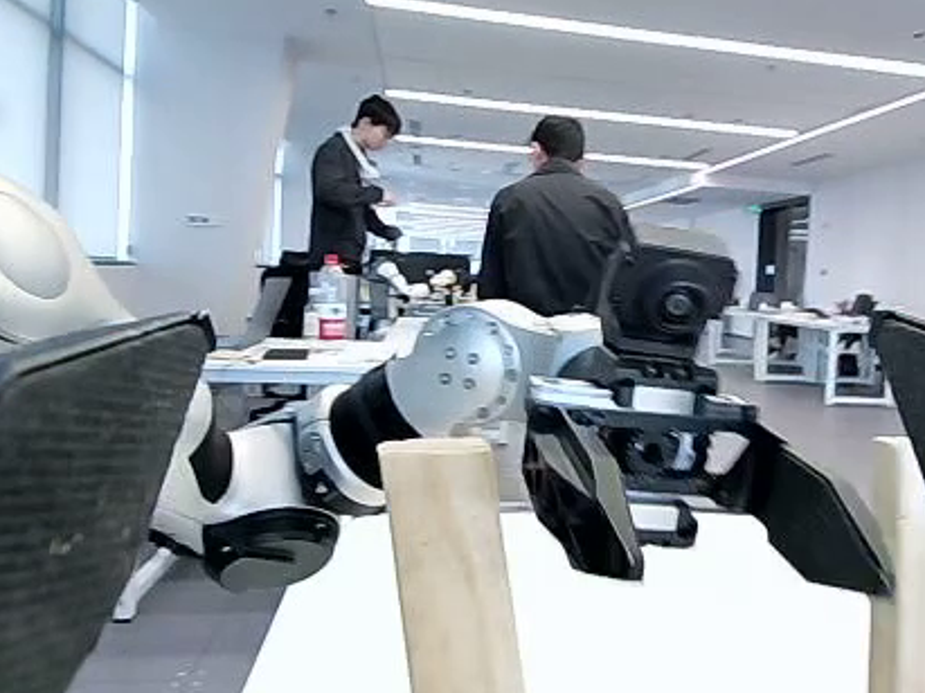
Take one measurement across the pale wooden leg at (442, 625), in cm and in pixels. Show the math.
Real size ≈ 3.4 cm
Endpoints: (405, 631), (512, 616)
Size in pixels = √((512 − 405)² + (631 − 616)²) = 108 px
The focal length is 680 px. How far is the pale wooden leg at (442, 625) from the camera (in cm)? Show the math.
Depth = focal length × real size / size in pixels = 680 × 3.4 / 108 = 21.4 cm
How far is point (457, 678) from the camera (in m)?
0.21
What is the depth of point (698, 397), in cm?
23.2
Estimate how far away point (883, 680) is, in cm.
25.6
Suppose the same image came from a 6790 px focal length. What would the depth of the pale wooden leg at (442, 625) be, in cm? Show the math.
Depth = focal length × real size / size in pixels = 6790 × 3.4 / 108 = 213.8 cm
